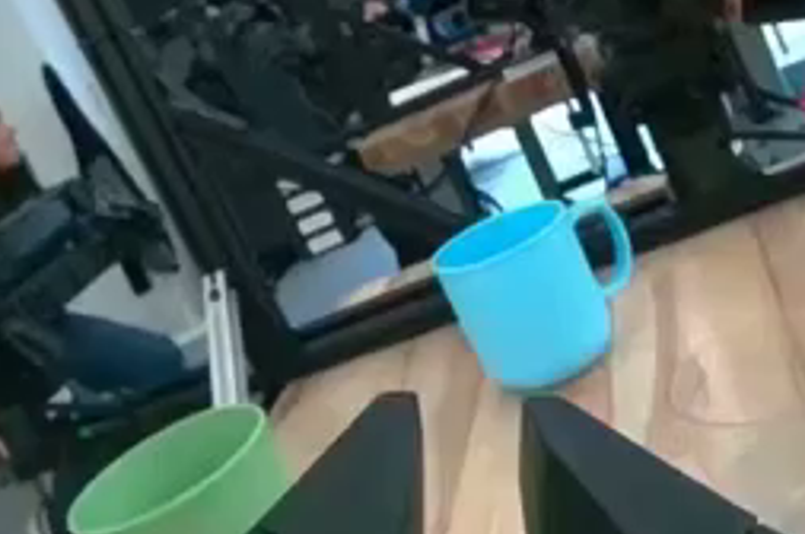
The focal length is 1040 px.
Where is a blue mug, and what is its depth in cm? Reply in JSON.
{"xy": [517, 278], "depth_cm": 57.7}
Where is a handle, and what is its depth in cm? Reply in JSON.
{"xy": [615, 284], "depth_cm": 64.3}
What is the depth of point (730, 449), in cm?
46.6
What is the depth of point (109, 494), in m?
0.43
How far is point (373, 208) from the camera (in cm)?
77.0
